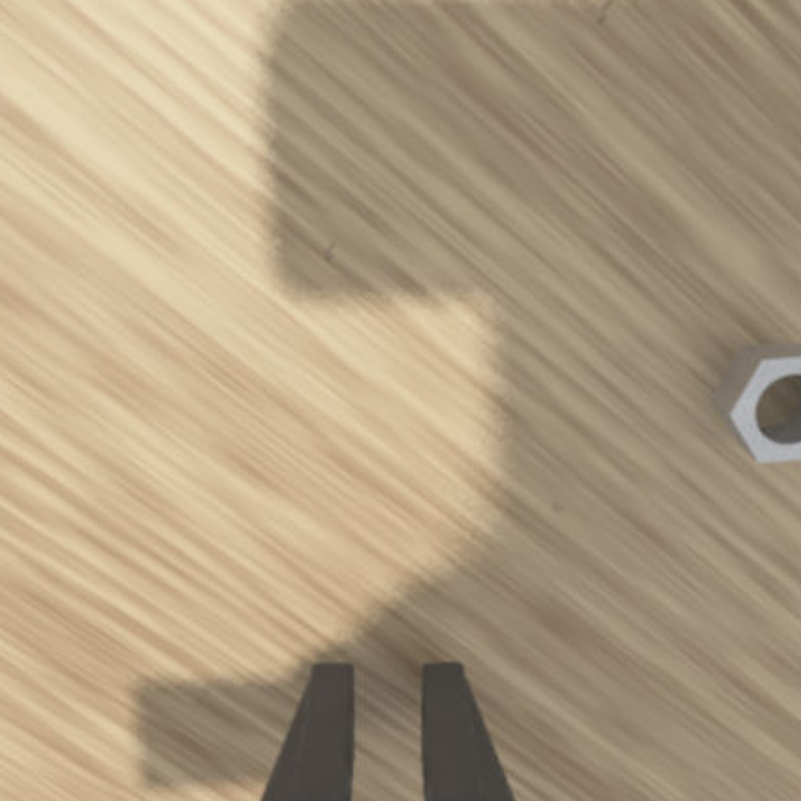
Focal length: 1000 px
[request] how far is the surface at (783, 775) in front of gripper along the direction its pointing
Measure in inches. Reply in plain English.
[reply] The gripper's remaining advance to be level with the surface at (783, 775) is 0.4 inches.
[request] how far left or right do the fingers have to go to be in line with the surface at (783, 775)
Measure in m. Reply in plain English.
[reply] The side offset from the fingertips to the surface at (783, 775) works out to 0.070 meters to the right.
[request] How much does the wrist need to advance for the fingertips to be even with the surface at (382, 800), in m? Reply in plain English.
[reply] In the pointing direction, the distance still to close between the jaws and the surface at (382, 800) is 0.006 meters.
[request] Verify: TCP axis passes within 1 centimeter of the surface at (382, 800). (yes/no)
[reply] no
